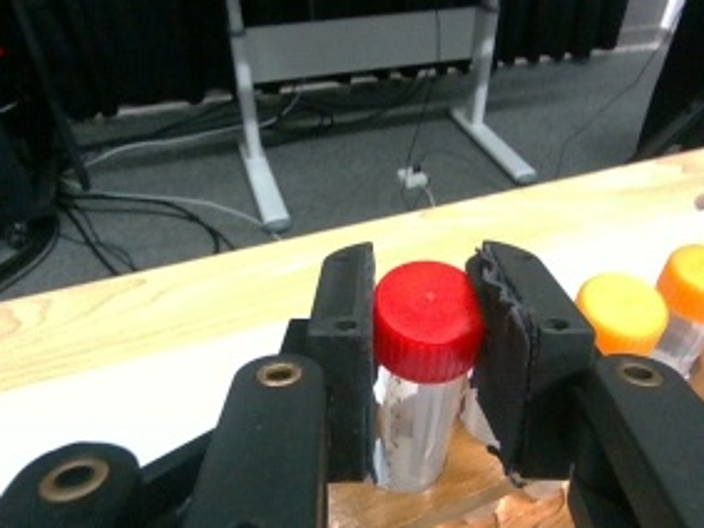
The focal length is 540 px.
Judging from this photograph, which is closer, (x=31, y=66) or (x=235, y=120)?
(x=31, y=66)

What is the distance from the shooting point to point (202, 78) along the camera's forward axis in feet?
6.471

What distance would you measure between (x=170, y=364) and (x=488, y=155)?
155.8 cm

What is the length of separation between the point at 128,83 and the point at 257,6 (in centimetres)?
52.7

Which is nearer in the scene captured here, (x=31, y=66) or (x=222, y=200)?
(x=31, y=66)

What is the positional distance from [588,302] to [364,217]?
1.326m

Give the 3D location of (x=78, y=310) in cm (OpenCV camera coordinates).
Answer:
(-16.6, 2.8, 33.5)

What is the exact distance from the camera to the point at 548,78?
2214mm

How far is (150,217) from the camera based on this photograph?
1474 millimetres

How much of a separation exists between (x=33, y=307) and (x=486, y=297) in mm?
331

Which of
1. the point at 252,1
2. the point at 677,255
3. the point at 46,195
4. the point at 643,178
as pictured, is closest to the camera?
the point at 677,255

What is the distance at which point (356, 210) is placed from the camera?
1475mm

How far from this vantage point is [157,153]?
69.91 inches

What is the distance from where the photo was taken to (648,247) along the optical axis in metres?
0.345

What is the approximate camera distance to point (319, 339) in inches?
2.88

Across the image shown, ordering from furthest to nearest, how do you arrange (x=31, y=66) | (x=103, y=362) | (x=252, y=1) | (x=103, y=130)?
(x=103, y=130) → (x=252, y=1) → (x=31, y=66) → (x=103, y=362)

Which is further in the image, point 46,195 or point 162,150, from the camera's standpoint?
point 162,150

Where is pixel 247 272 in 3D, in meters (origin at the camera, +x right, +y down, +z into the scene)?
(-0.068, 0.006, 0.359)

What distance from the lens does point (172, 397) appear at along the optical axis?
0.263 meters

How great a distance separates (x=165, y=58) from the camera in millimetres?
1881

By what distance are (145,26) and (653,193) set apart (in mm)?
1801

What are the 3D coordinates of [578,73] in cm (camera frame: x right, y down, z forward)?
(96.3, -80.9, 226.0)

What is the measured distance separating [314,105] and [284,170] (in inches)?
17.34
